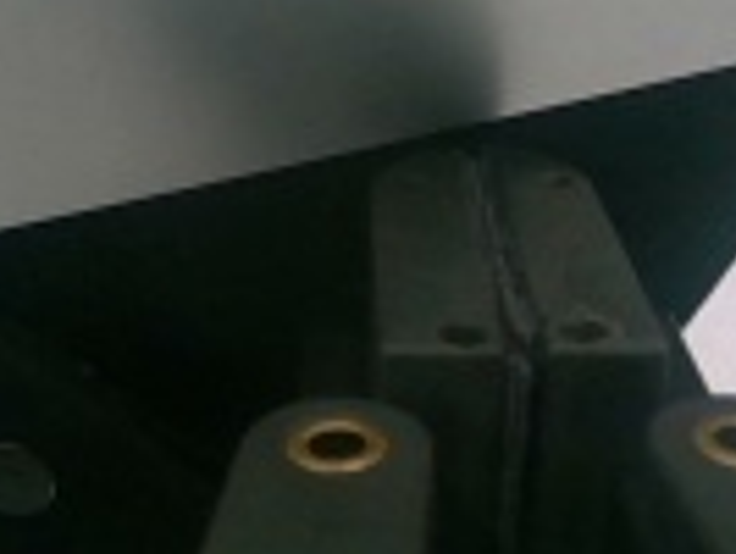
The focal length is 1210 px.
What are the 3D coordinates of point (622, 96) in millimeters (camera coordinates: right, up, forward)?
(23, 16, 108)

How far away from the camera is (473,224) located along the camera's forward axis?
91mm

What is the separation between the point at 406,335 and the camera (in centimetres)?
7.7

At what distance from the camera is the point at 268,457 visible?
0.224 ft

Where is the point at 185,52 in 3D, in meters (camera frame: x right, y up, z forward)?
(-0.015, 0.019, 0.098)

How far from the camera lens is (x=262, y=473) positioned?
0.220 feet

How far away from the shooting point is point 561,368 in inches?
3.04

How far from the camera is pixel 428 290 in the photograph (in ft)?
0.269

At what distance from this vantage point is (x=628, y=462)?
7.6 cm

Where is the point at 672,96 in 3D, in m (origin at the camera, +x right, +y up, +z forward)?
(0.030, 0.018, 0.116)

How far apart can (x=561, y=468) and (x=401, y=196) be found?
0.025 meters

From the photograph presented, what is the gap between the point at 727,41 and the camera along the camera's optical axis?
0.403 feet

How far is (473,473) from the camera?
80mm

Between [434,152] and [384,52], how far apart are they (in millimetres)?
11
